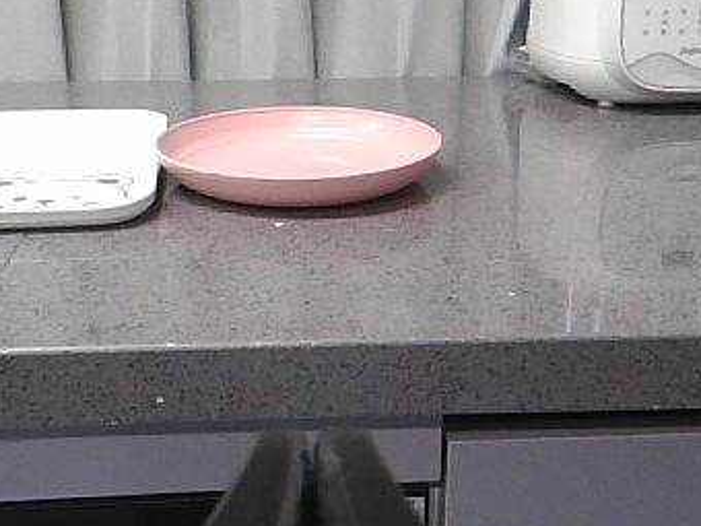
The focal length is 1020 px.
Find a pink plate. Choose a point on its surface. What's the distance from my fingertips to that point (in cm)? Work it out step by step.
Where the fingertips would meet: at (314, 505), depth ≈ 12.0 cm
Pink plate: at (269, 157), depth ≈ 74.2 cm
Forward = object depth - fingertip depth = 74.2 - 12.0 = 62.2 cm
Right of the fingertips ≈ -3.2 cm
Down from the fingertips ≈ -9.7 cm
Straight-line distance = sqrt(forward^2 + right^2 + down^2) = sqrt(62.2^2 + (-3.2)^2 + (-9.7)^2) = 63.0 cm
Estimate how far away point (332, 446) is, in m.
0.11
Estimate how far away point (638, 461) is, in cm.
51.2
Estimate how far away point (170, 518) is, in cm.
50.3
